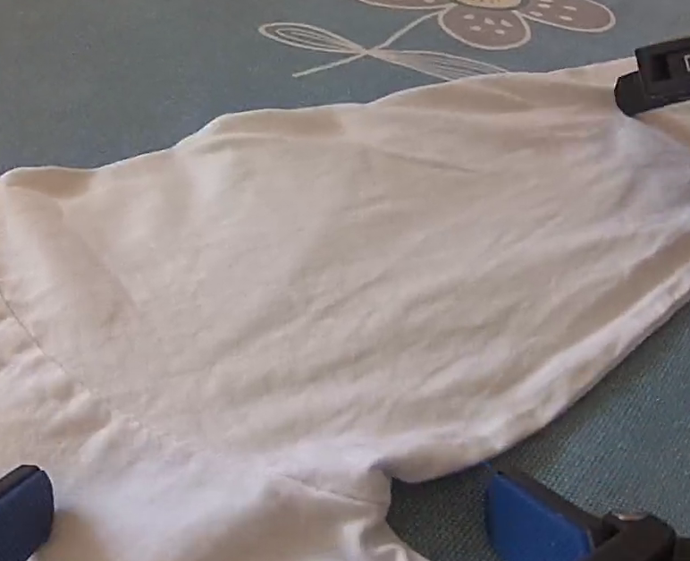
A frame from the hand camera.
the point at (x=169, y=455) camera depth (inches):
5.8
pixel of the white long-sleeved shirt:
(x=145, y=294)
